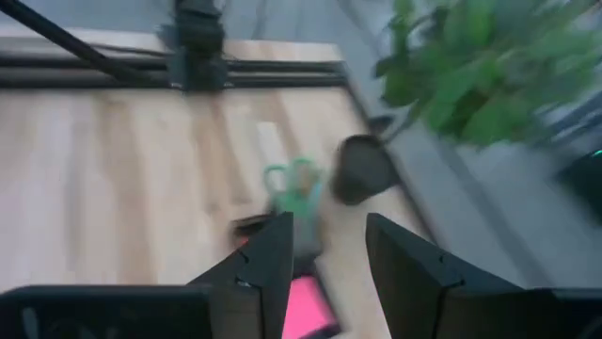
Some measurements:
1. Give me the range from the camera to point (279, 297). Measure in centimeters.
7.8 centimeters
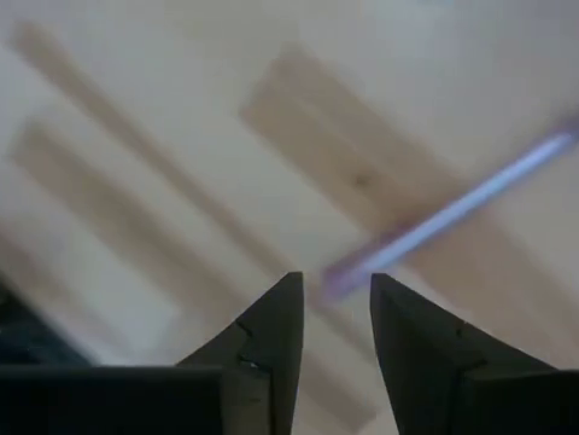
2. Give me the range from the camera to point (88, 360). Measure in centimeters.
20.2 centimeters
